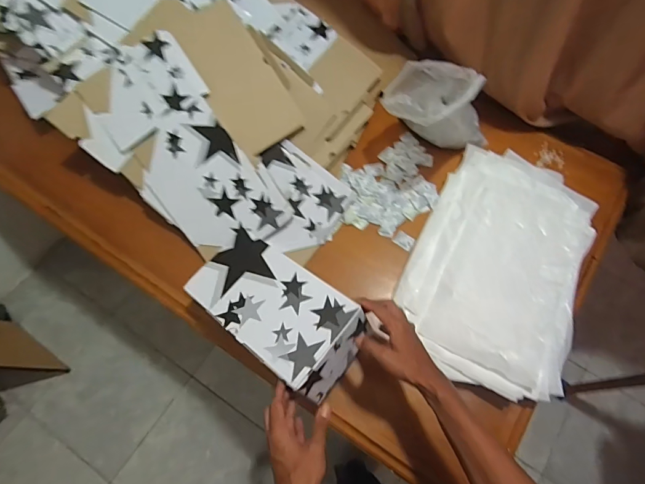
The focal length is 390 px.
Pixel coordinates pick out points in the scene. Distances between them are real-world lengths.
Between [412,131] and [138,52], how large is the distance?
1.833 feet

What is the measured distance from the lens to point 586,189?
0.80 metres

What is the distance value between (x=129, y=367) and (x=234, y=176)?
1025 mm

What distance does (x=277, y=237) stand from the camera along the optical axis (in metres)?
0.78

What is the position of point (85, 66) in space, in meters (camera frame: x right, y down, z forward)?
(-0.427, -0.317, 0.742)

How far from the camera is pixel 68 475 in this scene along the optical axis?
133.2 cm

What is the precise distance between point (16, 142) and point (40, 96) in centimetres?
13.0

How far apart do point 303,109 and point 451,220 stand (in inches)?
14.69

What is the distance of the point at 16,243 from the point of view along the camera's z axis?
1.49m

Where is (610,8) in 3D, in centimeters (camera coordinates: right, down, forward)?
(45.2, -36.5, 57.3)

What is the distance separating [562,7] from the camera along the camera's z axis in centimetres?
57.6

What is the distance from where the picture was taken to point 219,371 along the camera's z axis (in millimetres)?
1378

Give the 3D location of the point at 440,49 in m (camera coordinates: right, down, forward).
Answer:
(0.261, -0.422, 0.834)

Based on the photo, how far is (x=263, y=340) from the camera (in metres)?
0.58

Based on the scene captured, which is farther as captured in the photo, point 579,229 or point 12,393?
point 12,393

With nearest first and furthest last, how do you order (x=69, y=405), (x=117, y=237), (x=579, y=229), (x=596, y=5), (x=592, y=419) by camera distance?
(x=596, y=5) → (x=579, y=229) → (x=117, y=237) → (x=592, y=419) → (x=69, y=405)

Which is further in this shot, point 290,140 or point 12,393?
point 12,393

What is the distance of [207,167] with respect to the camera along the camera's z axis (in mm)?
750

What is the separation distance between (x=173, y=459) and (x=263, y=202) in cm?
108.6

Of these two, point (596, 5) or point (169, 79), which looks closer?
point (596, 5)

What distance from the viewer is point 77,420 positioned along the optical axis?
1.40 m

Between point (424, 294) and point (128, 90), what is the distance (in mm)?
652

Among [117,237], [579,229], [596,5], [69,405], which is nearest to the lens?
[596,5]
